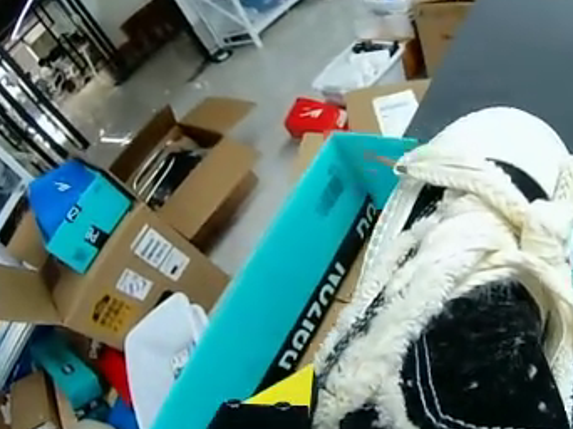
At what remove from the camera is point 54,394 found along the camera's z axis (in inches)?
39.26

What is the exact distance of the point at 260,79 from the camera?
243.3 centimetres

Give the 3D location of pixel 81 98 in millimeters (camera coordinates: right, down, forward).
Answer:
(-2013, -1149, 2903)

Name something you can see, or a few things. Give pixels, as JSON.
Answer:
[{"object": "shoe", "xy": [483, 352]}]

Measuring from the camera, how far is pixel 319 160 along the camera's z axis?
0.986 feet

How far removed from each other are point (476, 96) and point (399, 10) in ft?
5.177

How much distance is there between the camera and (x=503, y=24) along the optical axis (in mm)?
545

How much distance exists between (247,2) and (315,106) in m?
1.940

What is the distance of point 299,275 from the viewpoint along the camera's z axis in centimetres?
30.2

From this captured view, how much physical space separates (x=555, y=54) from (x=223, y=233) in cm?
149.3

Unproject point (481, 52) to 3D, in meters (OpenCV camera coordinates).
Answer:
(0.336, -0.298, 0.515)

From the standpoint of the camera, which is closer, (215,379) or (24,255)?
(215,379)

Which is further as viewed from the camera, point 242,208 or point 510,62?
point 242,208

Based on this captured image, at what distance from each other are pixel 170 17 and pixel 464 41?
3.158m

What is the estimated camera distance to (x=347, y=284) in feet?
1.159

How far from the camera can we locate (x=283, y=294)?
0.962 feet

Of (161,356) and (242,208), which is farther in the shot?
(242,208)

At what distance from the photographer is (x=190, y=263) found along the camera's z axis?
129.6cm
